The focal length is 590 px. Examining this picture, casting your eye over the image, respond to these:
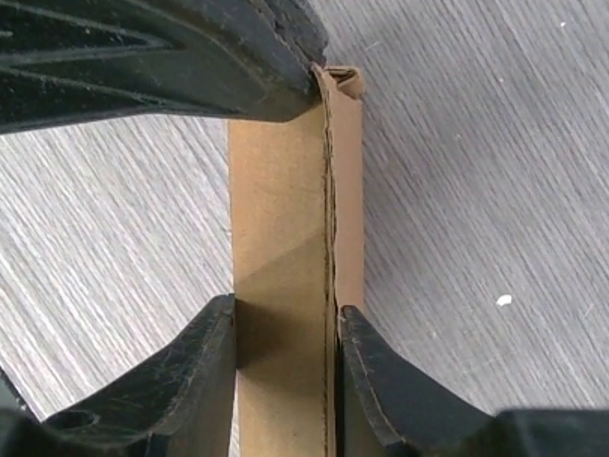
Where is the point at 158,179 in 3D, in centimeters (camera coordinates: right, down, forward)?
(-5.4, -1.8, 22.0)

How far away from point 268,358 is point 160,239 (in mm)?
102

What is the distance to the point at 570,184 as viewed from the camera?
0.204m

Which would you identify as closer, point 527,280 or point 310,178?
point 310,178

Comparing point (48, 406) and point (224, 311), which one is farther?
point (48, 406)

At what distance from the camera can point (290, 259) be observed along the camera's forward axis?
0.430 ft

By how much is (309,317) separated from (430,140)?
0.100 metres

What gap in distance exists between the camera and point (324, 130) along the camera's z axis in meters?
0.123

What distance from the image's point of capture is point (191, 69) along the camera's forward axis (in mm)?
90

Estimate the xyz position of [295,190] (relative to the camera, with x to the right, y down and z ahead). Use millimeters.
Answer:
(-2, -8, 128)

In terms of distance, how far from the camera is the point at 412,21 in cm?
20.0

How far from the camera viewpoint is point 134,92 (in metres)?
0.098

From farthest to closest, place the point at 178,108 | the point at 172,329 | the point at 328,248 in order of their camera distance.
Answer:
the point at 172,329 > the point at 328,248 > the point at 178,108

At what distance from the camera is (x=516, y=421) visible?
35mm

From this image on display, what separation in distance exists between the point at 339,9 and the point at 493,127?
0.066 meters

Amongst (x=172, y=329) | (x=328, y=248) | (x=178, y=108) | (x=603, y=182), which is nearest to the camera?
(x=178, y=108)

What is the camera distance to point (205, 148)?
8.49 inches

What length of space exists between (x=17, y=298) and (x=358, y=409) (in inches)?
7.66

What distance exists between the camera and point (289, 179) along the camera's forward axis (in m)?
0.128

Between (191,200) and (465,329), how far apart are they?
0.112m

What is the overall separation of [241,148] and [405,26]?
0.326ft

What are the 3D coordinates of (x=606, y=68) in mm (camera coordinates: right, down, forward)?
(100, -53, 196)

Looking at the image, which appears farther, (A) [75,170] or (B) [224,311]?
(A) [75,170]
